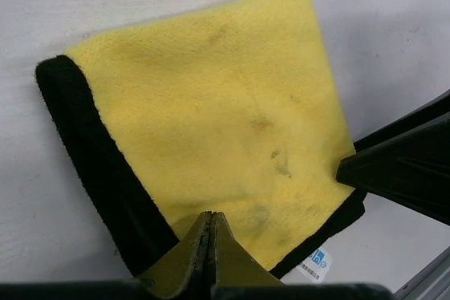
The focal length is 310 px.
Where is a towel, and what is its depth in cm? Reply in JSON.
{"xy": [194, 113], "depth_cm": 15.2}
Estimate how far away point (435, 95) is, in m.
0.29
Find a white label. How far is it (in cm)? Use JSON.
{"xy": [315, 266], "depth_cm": 21.6}
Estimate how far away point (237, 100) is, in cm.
16.4
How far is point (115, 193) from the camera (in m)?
0.13
